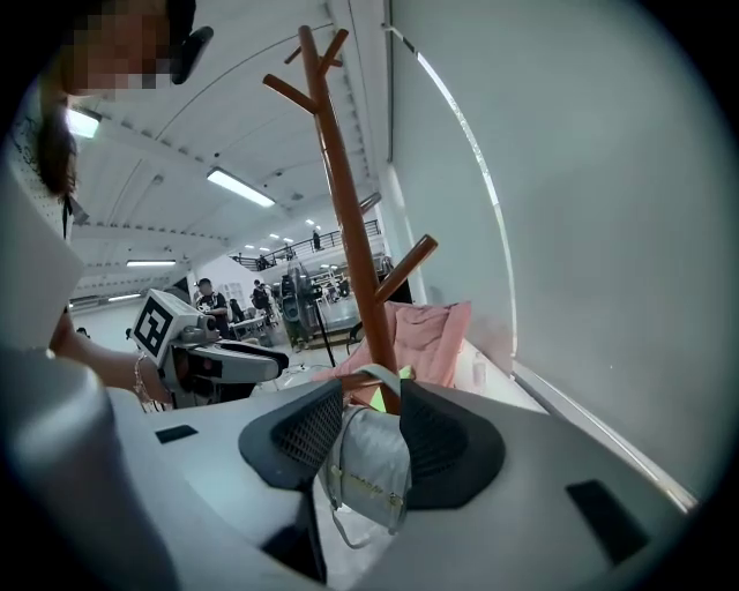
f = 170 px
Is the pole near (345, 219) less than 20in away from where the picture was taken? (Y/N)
Y.
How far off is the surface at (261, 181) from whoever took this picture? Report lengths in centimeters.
216.4cm or so.
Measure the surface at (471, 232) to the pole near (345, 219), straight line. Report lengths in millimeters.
~773mm
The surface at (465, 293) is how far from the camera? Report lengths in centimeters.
96.9cm from the camera.
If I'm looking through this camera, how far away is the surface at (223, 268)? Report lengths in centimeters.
Maybe 404.9cm.
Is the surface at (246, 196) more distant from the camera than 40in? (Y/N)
Y.
